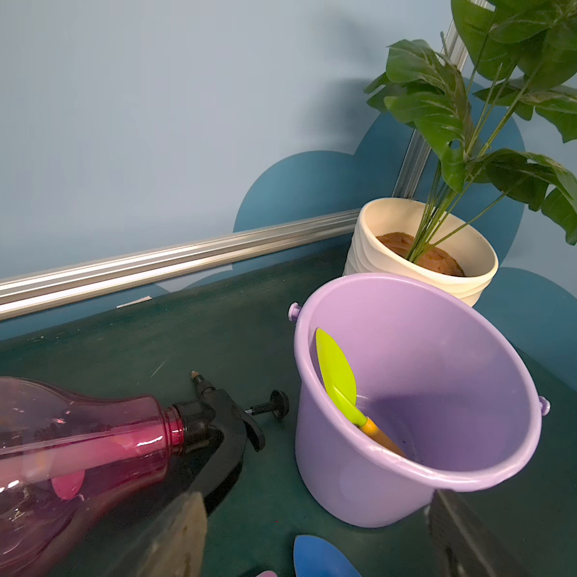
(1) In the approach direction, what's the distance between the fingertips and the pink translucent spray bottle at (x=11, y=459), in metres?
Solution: 0.084 m
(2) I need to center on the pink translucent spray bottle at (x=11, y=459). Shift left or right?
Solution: left
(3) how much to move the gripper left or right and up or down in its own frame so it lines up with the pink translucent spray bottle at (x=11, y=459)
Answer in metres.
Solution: left 0.198 m, down 0.084 m
